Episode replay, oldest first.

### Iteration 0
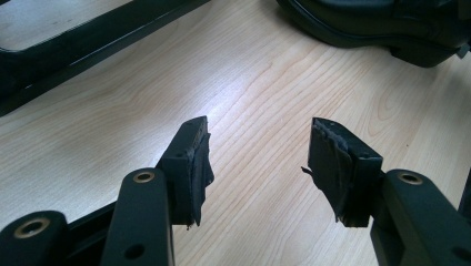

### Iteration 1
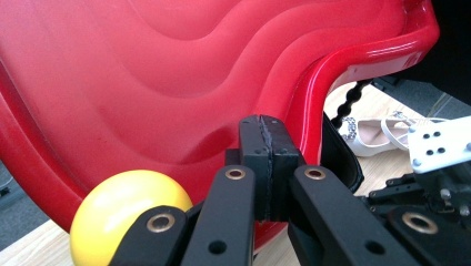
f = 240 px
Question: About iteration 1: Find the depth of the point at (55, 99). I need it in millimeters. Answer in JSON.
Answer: {"answer_mm": 108}

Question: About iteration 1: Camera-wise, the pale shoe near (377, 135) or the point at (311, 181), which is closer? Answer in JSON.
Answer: {"answer": "point at (311, 181)"}

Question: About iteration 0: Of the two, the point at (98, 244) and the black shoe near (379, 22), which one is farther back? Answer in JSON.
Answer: {"answer": "black shoe near (379, 22)"}

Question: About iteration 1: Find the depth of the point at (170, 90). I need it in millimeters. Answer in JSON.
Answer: {"answer_mm": 127}

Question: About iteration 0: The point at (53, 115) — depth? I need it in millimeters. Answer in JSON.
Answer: {"answer_mm": 172}

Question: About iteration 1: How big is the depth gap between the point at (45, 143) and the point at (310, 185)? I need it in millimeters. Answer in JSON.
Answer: {"answer_mm": 37}

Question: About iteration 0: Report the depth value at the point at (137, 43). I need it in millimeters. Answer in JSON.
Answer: {"answer_mm": 214}

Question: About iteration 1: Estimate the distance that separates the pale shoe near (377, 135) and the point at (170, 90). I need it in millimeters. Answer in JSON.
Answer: {"answer_mm": 464}

